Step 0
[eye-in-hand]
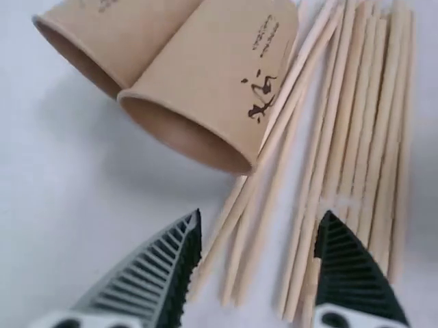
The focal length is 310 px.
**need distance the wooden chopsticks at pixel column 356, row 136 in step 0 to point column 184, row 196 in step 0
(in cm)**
Straight line: 9.4 centimeters.

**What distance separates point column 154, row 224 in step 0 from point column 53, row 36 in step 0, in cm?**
My estimate is 10.1 centimeters.

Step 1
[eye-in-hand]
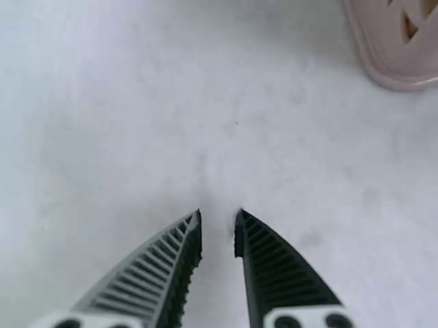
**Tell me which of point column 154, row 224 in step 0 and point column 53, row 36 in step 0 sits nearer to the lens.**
Closer: point column 53, row 36 in step 0

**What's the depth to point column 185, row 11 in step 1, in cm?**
Approximately 16.8 centimeters.

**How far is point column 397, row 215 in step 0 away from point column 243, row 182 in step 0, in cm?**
I get 7.5 centimeters.

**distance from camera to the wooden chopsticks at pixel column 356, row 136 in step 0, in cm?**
Around 15.8 centimeters.

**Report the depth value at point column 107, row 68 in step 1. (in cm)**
Around 17.1 centimeters.

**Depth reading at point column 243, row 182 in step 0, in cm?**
Roughly 16.2 centimeters from the viewpoint.

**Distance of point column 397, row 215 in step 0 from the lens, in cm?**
It's roughly 15.0 centimeters from the lens.

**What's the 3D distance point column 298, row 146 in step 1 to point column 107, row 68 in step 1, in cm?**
11.0 centimeters or so.

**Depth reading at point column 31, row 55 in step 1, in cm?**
Roughly 17.4 centimeters from the viewpoint.

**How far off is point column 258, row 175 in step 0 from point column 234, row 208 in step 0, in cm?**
The distance is about 2.1 centimeters.

